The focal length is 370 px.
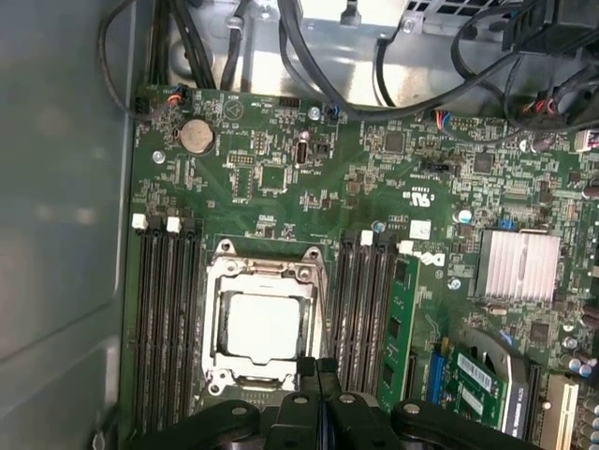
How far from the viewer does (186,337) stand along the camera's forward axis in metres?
0.24

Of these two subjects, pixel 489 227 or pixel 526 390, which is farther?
pixel 489 227

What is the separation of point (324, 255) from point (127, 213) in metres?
0.13

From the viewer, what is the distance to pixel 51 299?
6.58 inches

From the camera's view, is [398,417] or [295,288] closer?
[398,417]

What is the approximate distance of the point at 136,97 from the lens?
21.9 centimetres

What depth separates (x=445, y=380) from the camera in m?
0.23

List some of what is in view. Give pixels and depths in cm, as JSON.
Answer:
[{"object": "silver heatsink", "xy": [519, 265], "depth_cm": 22.8}, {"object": "case wall", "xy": [56, 187], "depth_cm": 16.4}, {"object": "cpu cover", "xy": [217, 310], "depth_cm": 23.4}, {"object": "green memory stick", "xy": [402, 320], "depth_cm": 21.4}, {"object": "coin battery", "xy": [197, 138], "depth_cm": 22.5}]

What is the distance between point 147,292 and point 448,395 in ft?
0.64

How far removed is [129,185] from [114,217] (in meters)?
0.02

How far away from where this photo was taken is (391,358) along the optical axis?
0.736ft

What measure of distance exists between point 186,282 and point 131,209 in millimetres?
58

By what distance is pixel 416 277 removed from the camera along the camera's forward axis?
20.5cm

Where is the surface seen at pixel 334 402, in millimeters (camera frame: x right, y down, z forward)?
(11, 52, 112)

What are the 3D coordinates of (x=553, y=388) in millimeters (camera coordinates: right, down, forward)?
(168, 104, 241)

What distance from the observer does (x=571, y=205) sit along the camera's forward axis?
0.24 meters

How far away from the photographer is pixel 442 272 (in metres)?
0.24

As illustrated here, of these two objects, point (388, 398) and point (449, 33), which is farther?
point (449, 33)
